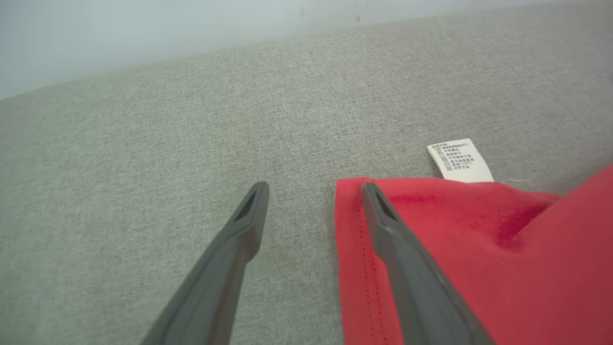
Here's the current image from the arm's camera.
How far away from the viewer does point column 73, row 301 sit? It's 106 millimetres away.
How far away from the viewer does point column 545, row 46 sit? It's 208 millimetres away.
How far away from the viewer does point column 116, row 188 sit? It's 131 millimetres away.
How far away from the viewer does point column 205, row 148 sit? It's 144 millimetres away.
